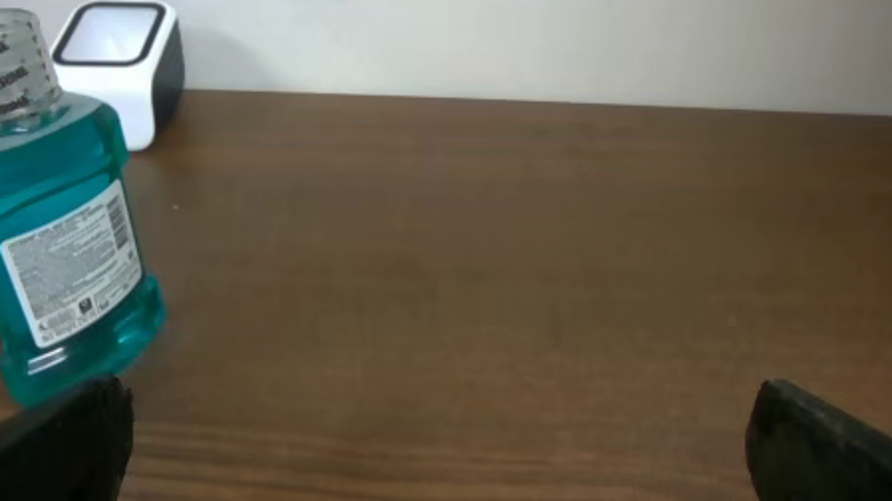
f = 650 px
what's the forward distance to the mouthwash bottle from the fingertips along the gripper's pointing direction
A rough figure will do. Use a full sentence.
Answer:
The forward distance from the fingertips along the tool axis to the mouthwash bottle is 15 cm.
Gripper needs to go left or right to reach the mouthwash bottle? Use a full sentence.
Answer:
The mouthwash bottle lies to the gripper's left.
